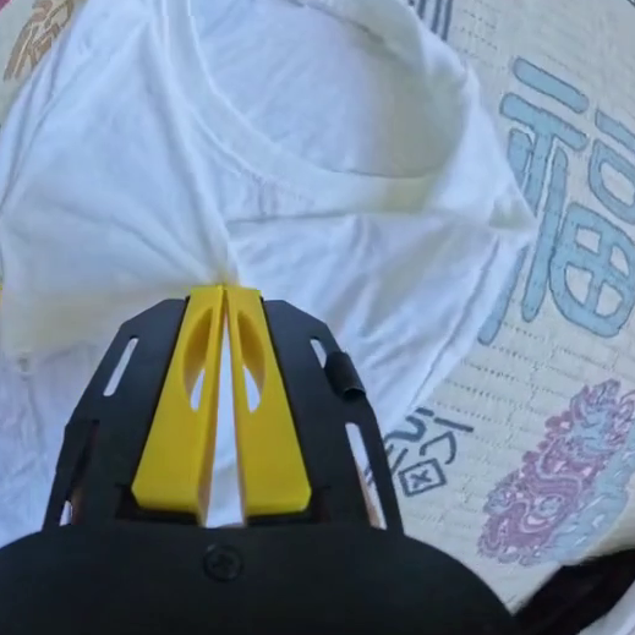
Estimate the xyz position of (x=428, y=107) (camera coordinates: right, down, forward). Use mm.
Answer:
(59, -98, 147)

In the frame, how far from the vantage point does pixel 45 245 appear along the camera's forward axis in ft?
0.53

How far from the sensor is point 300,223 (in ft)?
0.51

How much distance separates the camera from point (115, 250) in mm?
163

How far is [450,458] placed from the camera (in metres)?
0.19

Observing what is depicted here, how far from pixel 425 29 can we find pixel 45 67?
21.1cm

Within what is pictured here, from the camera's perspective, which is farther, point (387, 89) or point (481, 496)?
point (481, 496)

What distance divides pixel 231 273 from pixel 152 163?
0.233 ft

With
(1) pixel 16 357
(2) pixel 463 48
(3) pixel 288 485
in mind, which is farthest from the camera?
(1) pixel 16 357

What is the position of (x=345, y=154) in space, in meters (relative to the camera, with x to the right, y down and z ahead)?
(0.016, -0.075, 0.152)

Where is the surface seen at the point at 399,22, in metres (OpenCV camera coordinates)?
(0.050, -0.141, 0.133)

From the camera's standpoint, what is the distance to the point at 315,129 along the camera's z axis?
0.15 metres

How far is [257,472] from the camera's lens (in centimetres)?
6.3

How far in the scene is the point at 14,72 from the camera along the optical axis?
5.33 inches

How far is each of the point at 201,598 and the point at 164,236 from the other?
0.525 feet

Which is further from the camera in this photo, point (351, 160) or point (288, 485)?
point (351, 160)

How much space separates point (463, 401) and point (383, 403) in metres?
0.05

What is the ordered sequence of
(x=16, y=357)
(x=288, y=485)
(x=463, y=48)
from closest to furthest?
1. (x=288, y=485)
2. (x=463, y=48)
3. (x=16, y=357)

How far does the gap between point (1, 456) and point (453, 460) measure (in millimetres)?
351

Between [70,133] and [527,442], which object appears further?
[527,442]

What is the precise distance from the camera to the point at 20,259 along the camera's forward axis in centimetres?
16.2

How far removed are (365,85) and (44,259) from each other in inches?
8.15

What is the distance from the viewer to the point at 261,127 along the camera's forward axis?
149mm
